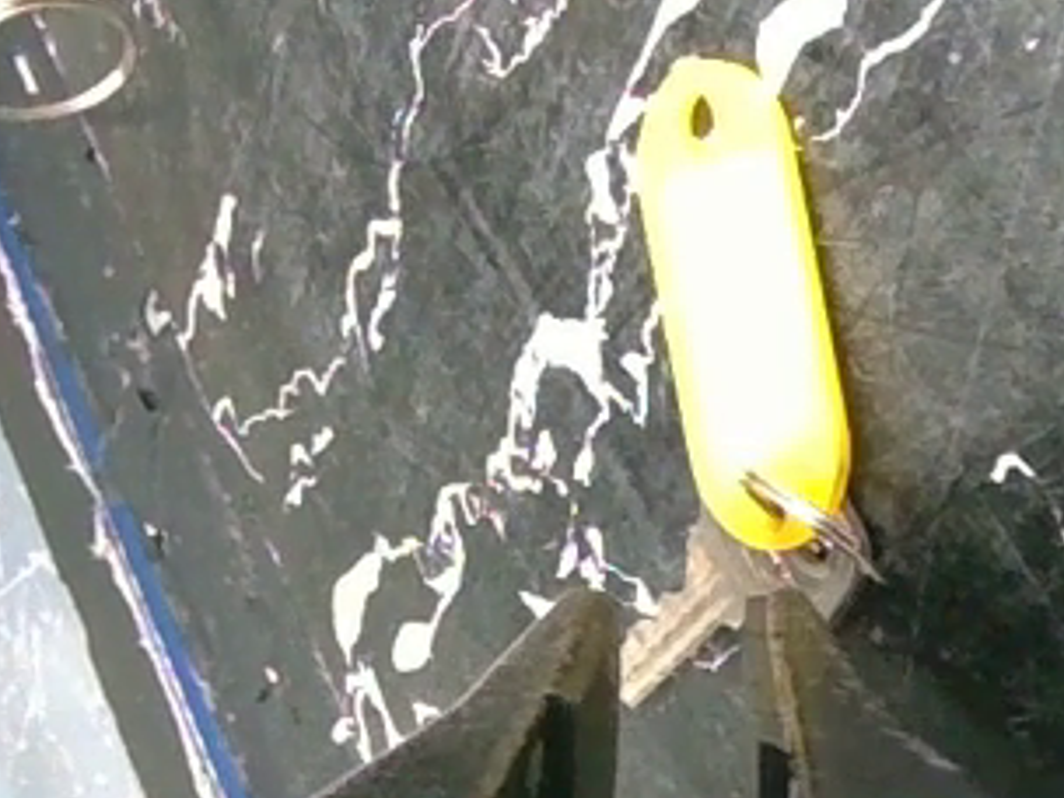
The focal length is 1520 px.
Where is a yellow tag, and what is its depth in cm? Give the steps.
Pixel: (722, 204)
Edge pixels: (696, 62), (787, 547)
Apparent size = √((787 − 696)² + (547 − 62)²) = 493 px
Actual size ≈ 4.9 cm
Distance = focal length × actual size / apparent size = 1520 × 4.9 / 493 = 15.1 cm
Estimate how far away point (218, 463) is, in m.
0.280
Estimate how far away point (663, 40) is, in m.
0.156
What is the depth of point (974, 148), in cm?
12.8
